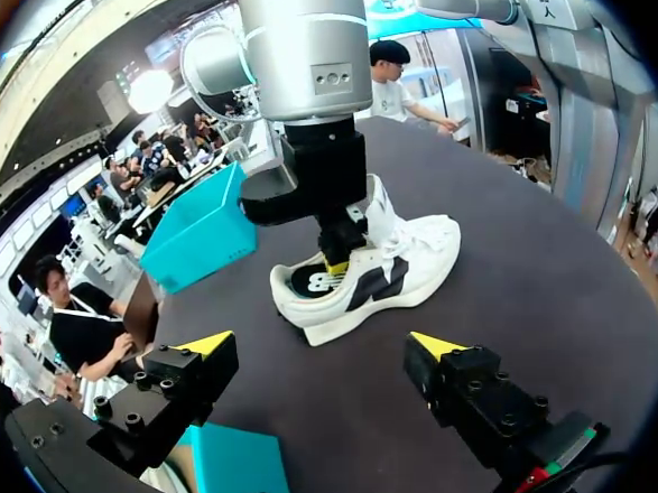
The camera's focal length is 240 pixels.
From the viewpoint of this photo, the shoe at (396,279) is 0.287m away.
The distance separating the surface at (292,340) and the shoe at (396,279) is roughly 0.183m.
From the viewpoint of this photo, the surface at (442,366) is 0.072m away.
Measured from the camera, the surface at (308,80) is 0.127m away.
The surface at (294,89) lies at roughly 0.132m from the camera.
